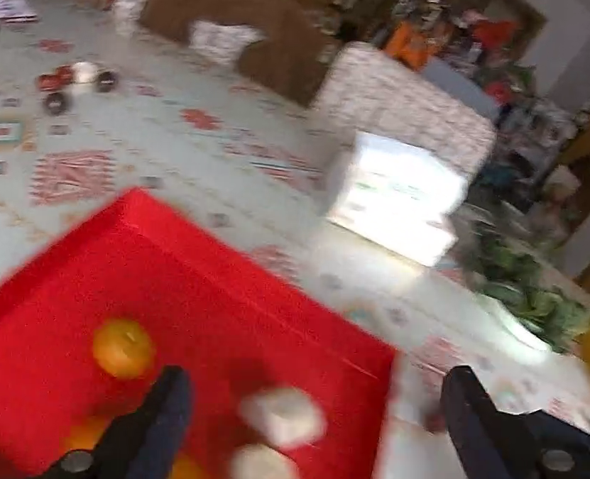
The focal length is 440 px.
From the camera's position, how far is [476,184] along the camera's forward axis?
143.00 inches

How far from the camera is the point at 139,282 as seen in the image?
0.280 metres

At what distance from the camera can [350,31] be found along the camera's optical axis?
10.293 feet

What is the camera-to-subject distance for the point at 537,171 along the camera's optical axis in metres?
3.599

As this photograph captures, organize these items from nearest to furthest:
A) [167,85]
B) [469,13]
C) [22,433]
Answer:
[22,433] → [167,85] → [469,13]

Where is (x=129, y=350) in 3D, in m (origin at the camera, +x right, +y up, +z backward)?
(-0.087, -0.058, -0.213)

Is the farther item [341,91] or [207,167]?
[341,91]

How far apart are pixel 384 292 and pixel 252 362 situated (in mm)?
180

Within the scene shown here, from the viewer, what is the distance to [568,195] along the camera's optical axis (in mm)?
3139

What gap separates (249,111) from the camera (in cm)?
58.3

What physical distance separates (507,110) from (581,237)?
1447mm

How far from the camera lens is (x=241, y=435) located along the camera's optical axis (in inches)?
9.12

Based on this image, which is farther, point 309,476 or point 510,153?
point 510,153

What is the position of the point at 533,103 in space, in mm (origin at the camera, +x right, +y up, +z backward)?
(2143, 1257, -3407)

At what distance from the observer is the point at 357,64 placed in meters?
0.860

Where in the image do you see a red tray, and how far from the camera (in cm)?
(207, 261), 30.7 cm

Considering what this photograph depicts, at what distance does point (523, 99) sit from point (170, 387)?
4189mm

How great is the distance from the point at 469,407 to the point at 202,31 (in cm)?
90.3
